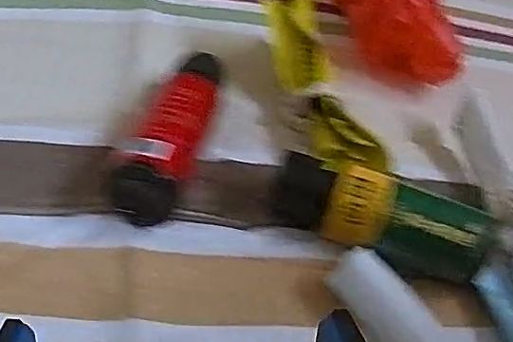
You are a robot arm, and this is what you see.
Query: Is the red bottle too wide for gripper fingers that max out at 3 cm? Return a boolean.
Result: false
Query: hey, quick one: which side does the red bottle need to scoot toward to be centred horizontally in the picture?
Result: right
